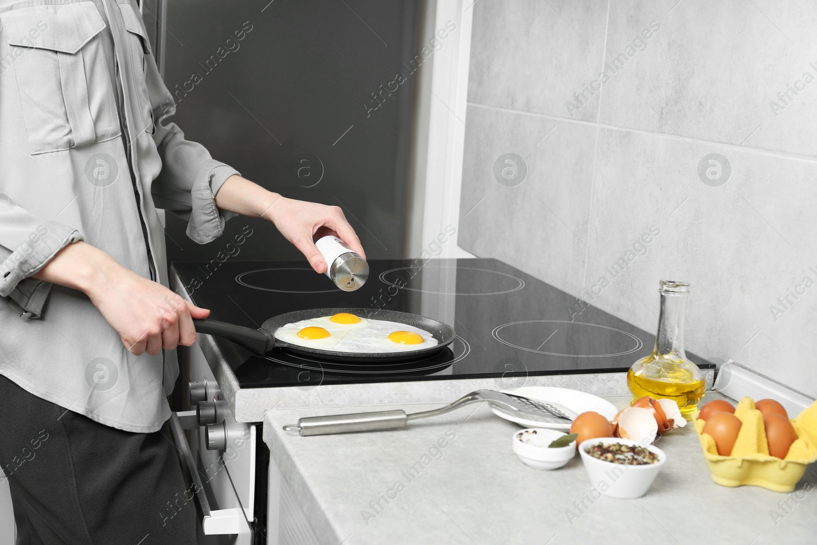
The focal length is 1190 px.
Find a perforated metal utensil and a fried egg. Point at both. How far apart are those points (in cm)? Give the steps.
Perforated metal utensil: at (404, 419), depth ≈ 127.2 cm
Fried egg: at (355, 335), depth ≈ 149.9 cm
Gap across the image ≈ 10.0 cm
Depth gap = 149.9 - 127.2 = 22.7 cm
Distance = sqrt(gap across the image^2 + depth gap^2) = sqrt(10.0^2 + 22.7^2) = 24.8 cm
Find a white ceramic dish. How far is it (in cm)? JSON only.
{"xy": [561, 399], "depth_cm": 134.8}
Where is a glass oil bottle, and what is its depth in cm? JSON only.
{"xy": [669, 357], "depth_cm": 134.5}
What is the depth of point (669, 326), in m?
1.337
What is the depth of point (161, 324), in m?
1.281
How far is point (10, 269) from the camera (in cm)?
127.5
